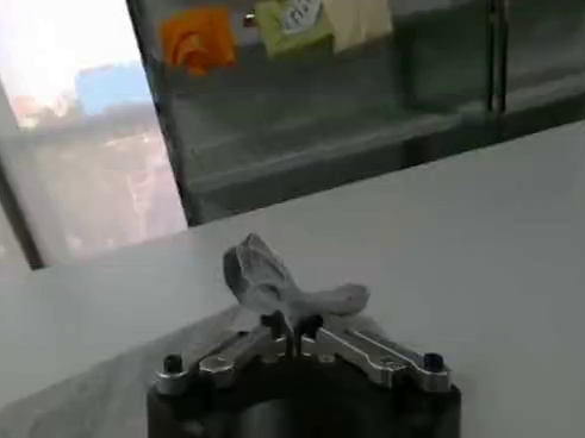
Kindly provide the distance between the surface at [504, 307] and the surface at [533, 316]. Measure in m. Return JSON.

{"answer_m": 0.02}

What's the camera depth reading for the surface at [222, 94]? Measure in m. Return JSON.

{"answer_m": 1.42}

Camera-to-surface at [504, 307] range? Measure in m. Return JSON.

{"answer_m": 0.32}

